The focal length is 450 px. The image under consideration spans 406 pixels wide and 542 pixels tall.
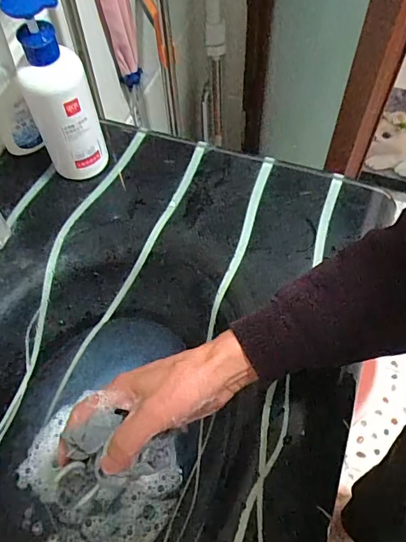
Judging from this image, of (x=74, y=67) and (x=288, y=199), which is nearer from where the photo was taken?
(x=74, y=67)

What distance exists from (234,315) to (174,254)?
108 mm

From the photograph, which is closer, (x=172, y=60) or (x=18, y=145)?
(x=18, y=145)

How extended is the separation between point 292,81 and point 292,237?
2.914 feet

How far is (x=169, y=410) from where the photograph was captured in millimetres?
337

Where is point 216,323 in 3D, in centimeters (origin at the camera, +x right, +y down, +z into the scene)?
(1.6, 6.1, 52.4)

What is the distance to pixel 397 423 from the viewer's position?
1183 millimetres

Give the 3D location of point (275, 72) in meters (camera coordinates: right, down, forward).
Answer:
(0.194, -0.529, 1.250)

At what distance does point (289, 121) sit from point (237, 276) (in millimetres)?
1042

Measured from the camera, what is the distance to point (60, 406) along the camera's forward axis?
52.2 centimetres

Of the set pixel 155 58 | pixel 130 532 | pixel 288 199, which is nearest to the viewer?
pixel 130 532

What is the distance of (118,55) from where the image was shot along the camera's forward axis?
2.691ft

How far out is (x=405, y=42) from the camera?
1.932 ft

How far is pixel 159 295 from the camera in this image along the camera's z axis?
1.849 feet

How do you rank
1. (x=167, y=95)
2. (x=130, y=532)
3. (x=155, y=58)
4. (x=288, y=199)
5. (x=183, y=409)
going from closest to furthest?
(x=183, y=409)
(x=130, y=532)
(x=288, y=199)
(x=155, y=58)
(x=167, y=95)

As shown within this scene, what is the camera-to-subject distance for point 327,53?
45.39 inches

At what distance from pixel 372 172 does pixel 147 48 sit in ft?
3.181

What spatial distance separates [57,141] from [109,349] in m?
0.254

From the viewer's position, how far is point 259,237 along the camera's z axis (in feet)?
1.766

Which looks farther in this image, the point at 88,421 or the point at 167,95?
the point at 167,95

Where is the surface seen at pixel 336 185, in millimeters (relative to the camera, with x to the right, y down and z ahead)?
(170, -107, 581)

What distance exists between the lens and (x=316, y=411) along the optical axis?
44.4 cm

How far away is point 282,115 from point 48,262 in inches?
42.49
